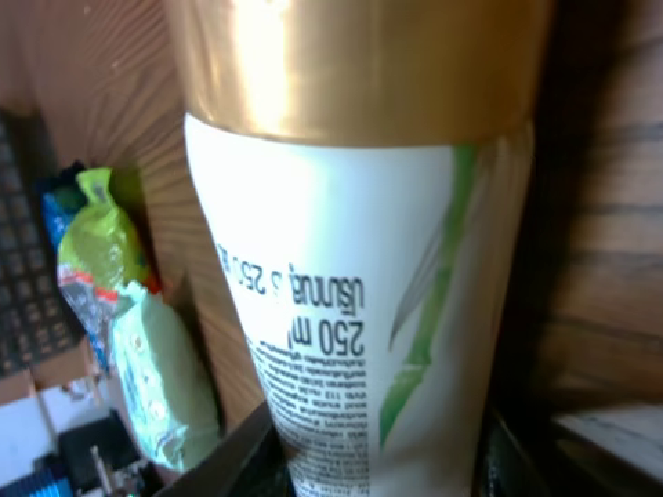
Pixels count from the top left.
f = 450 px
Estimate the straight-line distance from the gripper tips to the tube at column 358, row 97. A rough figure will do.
7 centimeters

